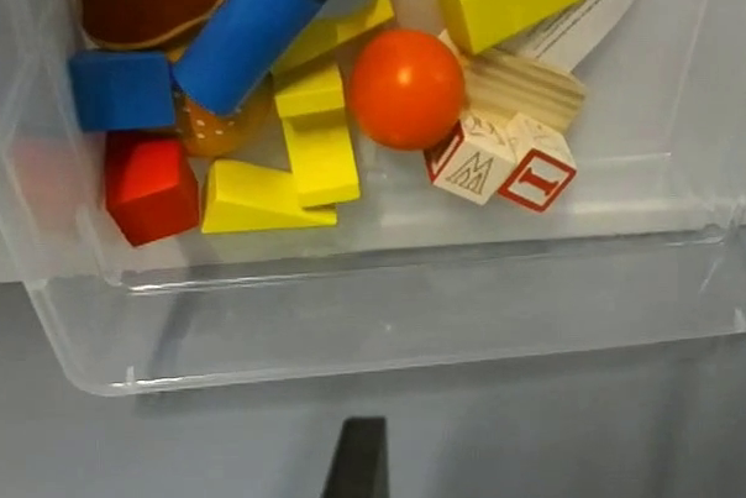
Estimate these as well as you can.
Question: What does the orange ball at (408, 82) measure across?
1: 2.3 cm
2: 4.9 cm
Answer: 2

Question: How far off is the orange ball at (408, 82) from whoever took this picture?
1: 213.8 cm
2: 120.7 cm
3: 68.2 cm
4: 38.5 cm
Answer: 4

